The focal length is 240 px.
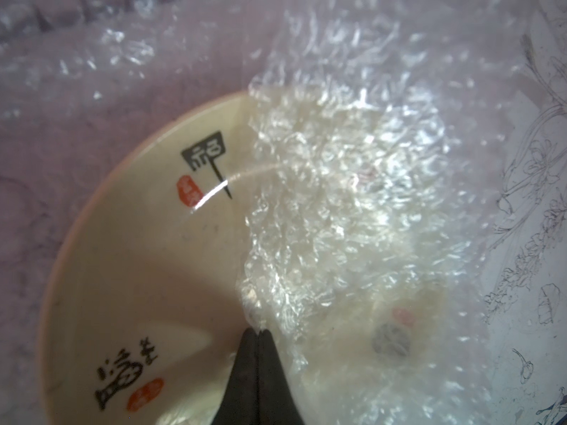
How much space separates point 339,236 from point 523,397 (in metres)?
0.283

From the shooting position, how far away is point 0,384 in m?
0.065

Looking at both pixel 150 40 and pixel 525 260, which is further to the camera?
pixel 525 260

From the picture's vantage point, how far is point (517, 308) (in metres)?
0.203

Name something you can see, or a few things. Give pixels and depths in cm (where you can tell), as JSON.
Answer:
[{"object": "cream-yellow dinner plate", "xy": [150, 257]}, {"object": "bubble wrap", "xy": [352, 206], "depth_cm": 8.9}]

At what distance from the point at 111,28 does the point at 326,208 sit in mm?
84

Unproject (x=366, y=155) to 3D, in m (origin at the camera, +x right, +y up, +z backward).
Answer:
(0.027, 0.018, -0.083)

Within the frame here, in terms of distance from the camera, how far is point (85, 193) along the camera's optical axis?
0.066m

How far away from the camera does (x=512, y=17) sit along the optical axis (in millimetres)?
141

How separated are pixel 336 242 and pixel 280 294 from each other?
2.9cm

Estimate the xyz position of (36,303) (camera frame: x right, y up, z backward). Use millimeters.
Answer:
(-75, -26, -65)

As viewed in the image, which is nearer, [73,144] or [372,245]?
[73,144]

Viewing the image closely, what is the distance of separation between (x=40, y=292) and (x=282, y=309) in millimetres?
81

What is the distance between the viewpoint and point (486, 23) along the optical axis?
0.130 metres

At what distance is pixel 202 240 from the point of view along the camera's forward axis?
0.080 m

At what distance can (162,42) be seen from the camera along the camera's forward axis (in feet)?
0.228

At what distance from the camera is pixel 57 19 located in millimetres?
58
